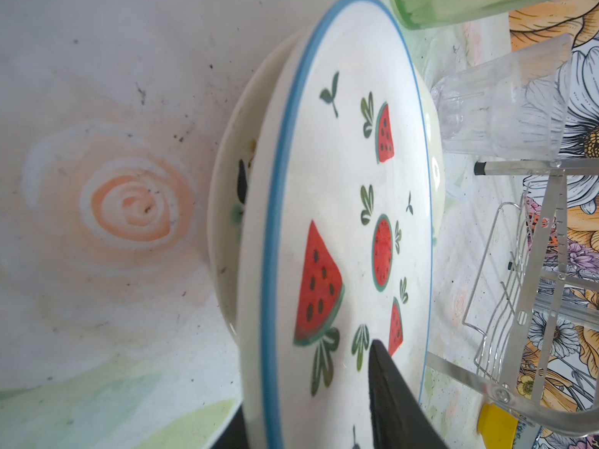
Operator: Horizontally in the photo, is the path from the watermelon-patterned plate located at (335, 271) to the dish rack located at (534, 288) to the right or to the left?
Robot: Right
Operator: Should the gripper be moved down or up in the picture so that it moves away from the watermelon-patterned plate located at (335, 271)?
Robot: Down
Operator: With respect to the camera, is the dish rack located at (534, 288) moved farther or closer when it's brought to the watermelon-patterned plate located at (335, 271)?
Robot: Closer
